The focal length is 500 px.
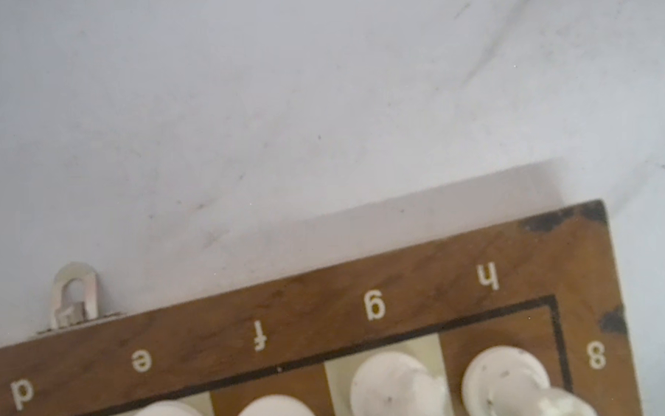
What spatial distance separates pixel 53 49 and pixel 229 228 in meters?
0.056

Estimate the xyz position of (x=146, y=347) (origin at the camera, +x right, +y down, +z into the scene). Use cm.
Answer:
(-4.0, 2.8, 10.2)

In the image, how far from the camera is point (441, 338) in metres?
0.106

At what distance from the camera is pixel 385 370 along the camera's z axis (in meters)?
0.098

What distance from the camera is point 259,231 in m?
0.121

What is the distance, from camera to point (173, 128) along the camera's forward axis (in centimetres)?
12.2

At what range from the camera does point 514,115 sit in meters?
0.128

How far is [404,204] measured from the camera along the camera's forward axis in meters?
0.124

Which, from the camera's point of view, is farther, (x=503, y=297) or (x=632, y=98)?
(x=632, y=98)

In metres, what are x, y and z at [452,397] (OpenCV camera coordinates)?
(0.026, 0.039, 0.105)

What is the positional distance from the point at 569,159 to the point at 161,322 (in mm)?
104

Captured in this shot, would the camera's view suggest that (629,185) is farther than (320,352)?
Yes

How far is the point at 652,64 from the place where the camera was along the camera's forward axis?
0.132 m

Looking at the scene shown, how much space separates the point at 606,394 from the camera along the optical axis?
10.8cm

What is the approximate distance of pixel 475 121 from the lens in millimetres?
127

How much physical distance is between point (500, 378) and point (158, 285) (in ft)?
0.263

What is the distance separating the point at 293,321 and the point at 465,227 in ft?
0.162

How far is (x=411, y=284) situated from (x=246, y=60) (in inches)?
2.49

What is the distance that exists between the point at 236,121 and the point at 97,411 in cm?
6.9

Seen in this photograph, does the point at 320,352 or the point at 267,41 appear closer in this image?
the point at 320,352

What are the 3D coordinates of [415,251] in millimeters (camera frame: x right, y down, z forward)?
(18, 9, 108)
